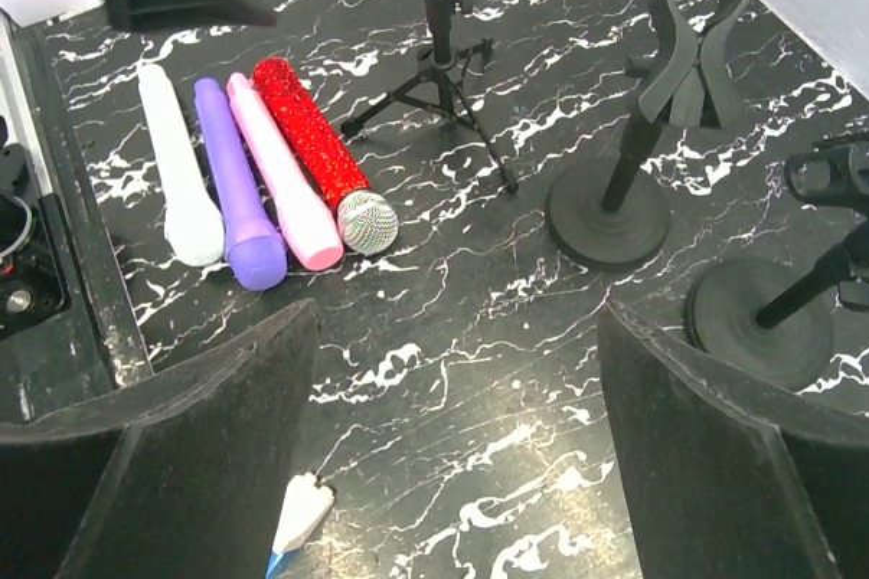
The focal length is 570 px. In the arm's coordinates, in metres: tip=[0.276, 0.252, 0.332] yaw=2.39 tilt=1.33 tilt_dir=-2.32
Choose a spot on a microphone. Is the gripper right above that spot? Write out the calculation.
Microphone: pixel (366, 219)
Where the gripper would land: (472, 450)
Gap right in the picture ≈ -0.084 m
Gap up in the picture ≈ 0.173 m
Picture right, in the arm's axes = (cos(yaw), sin(yaw)) = (cos(2.39), sin(2.39)) = (-0.731, 0.683)
Picture up, in the arm's axes = (-sin(yaw), cos(yaw)) = (-0.683, -0.731)
Move = gap right × picture right + gap up × picture up = -0.084 × (-0.731, 0.683) + 0.173 × (-0.683, -0.731) = (-0.057, -0.184) m
New position = tip + move = (0.276, 0.252) + (-0.057, -0.184) = (0.219, 0.068) m
Length of the move = √((-0.057)² + (-0.184)²) = 0.193 m
Lined up (within 0.02 m)? 0.193 ≥ 0.02, so no
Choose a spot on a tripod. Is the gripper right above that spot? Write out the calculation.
Tripod: pixel (443, 64)
Where the gripper would land: (472, 450)
Gap right in the picture ≈ -0.021 m
Gap up in the picture ≈ 0.295 m
Picture right, in the arm's axes = (cos(yaw), sin(yaw)) = (cos(2.39), sin(2.39)) = (-0.731, 0.683)
Picture up, in the arm's axes = (-sin(yaw), cos(yaw)) = (-0.683, -0.731)
Move = gap right × picture right + gap up × picture up = -0.021 × (-0.731, 0.683) + 0.295 × (-0.683, -0.731) = (-0.186, -0.230) m
New position = tip + move = (0.276, 0.252) + (-0.186, -0.230) = (0.090, 0.022) m
Length of the move = √((-0.186)² + (-0.230)²) = 0.296 m
Lined up (within 0.02 m)? 0.296 ≥ 0.02, so no
